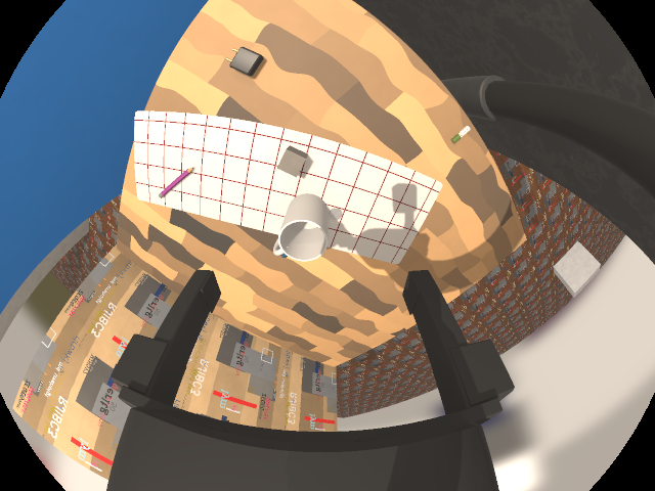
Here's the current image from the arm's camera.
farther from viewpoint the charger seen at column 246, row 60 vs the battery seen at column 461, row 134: the battery
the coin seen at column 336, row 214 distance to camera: 41.8 cm
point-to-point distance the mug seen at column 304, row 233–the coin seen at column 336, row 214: 7.0 cm
